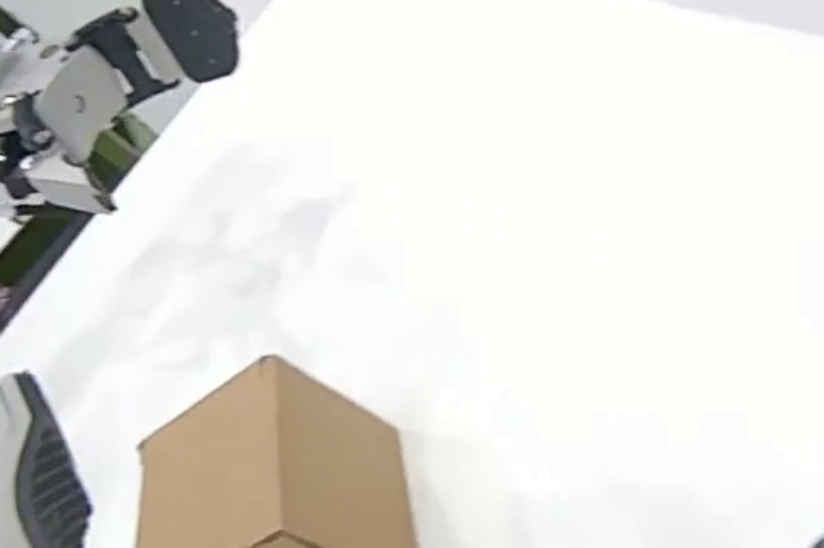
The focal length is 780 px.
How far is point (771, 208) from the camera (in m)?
0.30
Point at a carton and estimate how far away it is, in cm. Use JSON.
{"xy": [274, 511], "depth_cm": 26.6}
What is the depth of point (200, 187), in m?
0.61
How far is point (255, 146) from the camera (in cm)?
59.0
